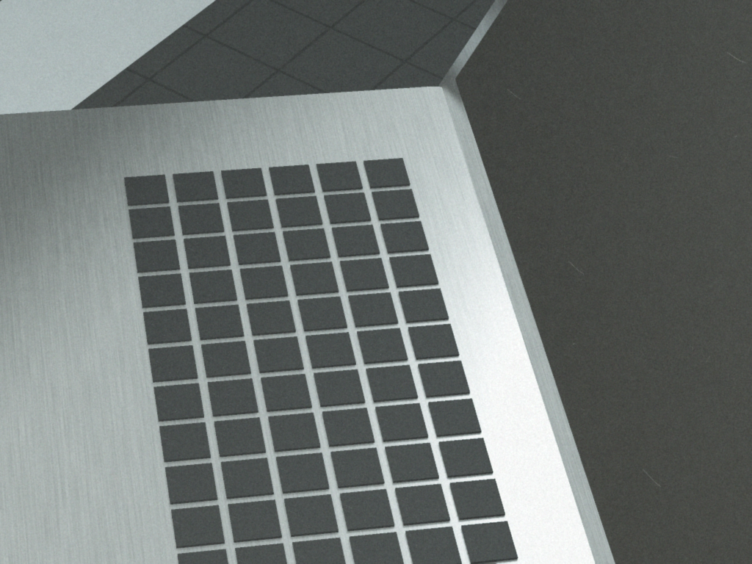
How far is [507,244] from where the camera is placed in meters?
0.80

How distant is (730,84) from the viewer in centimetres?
69.8

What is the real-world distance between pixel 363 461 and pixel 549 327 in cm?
8.8

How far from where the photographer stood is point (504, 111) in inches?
32.59

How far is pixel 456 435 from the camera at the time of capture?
0.74 m

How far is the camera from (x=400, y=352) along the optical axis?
0.76 meters

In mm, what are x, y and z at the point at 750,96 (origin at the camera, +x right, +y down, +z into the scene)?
(122, -60, 686)

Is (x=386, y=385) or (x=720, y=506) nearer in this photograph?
(x=720, y=506)

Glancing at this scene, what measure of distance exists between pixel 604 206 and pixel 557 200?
3.3 centimetres

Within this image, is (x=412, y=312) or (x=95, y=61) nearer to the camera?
(x=412, y=312)

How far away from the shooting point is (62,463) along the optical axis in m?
0.72

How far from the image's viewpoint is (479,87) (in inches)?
33.50

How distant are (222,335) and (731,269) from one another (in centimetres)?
19.4

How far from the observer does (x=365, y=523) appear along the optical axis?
2.312 feet

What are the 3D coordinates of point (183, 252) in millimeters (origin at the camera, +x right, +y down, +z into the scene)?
(-72, -11, 797)

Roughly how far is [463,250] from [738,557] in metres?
0.21

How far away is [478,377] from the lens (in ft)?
2.49

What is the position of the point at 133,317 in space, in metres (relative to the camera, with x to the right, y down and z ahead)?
(-0.088, 0.013, 0.771)

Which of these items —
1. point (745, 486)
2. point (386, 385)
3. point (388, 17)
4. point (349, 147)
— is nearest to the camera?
point (745, 486)

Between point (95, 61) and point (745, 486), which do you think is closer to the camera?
point (745, 486)

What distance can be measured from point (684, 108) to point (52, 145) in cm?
26.2

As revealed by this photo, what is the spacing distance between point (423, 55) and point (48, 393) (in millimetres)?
260

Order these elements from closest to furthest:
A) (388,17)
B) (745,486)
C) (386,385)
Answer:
(745,486) → (386,385) → (388,17)
